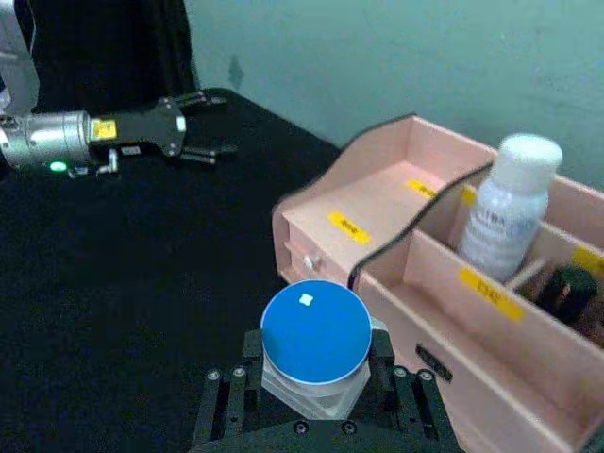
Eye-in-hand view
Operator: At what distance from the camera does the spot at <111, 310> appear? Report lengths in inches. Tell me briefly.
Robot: The spot at <111, 310> lies at roughly 14.9 inches from the camera.
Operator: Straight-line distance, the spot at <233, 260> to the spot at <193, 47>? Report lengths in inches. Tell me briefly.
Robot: Straight-line distance, the spot at <233, 260> to the spot at <193, 47>: 29.4 inches.
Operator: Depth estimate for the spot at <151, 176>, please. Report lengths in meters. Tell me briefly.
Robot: The depth of the spot at <151, 176> is 0.581 meters.
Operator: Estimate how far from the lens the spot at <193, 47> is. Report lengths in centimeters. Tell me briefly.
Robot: From the viewpoint of this photo, the spot at <193, 47> is 94.8 centimeters away.
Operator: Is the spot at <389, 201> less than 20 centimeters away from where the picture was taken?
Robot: no
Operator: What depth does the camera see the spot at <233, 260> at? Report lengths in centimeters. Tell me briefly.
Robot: In camera coordinates, the spot at <233, 260> has a depth of 43.0 centimeters.
